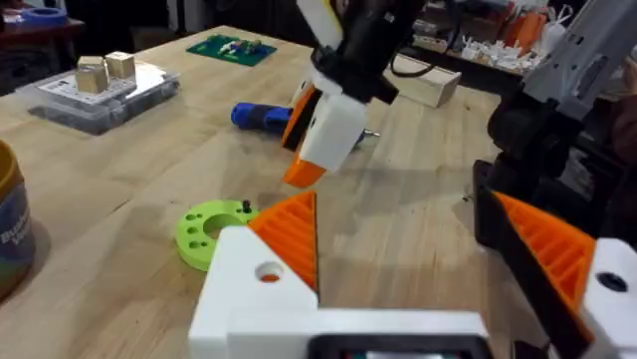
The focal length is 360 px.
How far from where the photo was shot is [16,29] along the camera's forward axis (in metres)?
1.275

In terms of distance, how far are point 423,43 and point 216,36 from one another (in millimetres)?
1262

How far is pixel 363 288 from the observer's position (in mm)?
352

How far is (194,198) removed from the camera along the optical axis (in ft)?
1.391

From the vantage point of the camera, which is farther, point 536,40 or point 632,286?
point 536,40

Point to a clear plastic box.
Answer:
(98, 117)

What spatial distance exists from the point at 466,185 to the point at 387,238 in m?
0.191

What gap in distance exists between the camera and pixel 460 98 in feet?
2.748

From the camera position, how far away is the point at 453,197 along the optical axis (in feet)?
1.648

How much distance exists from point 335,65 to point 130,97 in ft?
1.285

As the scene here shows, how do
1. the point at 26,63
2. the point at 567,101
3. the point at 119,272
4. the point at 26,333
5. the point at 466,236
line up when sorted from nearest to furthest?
1. the point at 26,333
2. the point at 119,272
3. the point at 567,101
4. the point at 466,236
5. the point at 26,63

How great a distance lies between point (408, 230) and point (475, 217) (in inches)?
4.11

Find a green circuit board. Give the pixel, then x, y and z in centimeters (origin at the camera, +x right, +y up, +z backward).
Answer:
(233, 48), at (-20.1, 33.0, -88.8)

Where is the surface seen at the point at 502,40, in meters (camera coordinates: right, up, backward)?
(1.019, 0.778, -1.978)

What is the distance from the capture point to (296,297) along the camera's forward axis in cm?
9.8

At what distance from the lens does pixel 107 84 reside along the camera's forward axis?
0.538m

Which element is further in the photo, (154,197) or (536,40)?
(536,40)

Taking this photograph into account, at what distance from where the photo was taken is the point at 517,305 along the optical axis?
36.3 centimetres

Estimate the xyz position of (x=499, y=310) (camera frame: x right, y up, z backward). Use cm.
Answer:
(18.0, -12.5, -35.5)
